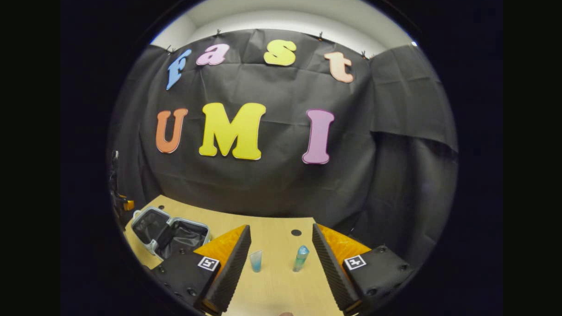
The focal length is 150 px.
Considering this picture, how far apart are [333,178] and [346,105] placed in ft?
1.622

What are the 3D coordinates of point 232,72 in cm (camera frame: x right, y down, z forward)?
(-28.0, -56.2, 66.3)

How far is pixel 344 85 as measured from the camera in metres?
0.727

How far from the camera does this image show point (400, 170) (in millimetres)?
621

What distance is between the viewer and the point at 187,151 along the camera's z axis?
2.411 feet

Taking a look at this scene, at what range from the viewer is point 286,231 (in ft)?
2.183

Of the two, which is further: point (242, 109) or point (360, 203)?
point (360, 203)

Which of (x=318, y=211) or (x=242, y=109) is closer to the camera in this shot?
(x=242, y=109)

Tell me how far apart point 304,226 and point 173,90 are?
4.263 feet

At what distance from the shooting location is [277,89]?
0.705 m

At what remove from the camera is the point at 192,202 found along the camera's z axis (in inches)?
30.59

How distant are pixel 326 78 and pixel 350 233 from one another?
4.051ft

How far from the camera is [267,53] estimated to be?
26.01 inches

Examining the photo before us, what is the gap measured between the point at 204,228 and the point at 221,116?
0.638 metres

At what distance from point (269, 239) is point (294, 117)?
70.2 cm

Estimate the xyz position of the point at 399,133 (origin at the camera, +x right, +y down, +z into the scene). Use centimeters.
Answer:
(67.7, -16.7, 61.8)

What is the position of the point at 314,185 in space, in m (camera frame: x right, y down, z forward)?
(0.187, 0.179, 0.790)

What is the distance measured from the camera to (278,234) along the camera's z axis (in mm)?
636

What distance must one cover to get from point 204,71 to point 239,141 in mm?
587

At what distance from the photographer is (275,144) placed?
733mm
